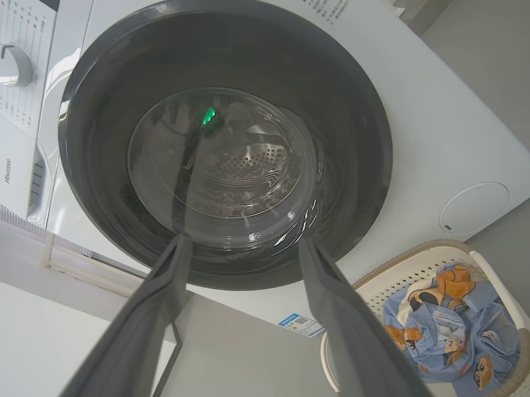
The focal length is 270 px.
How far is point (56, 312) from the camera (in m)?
1.337
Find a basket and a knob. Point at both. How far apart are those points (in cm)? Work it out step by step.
Basket: at (413, 266), depth ~ 43.2 cm
Knob: at (11, 66), depth ~ 32.3 cm
Difference in the image plane ~ 63.7 cm
Depth difference = 43.2 - 32.3 = 10.9 cm
Total distance = sqrt(difference in the image plane**2 + depth difference**2) = sqrt(63.7**2 + 10.9**2) = 64.6 cm
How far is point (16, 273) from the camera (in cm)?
142.3
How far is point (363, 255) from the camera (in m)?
0.489
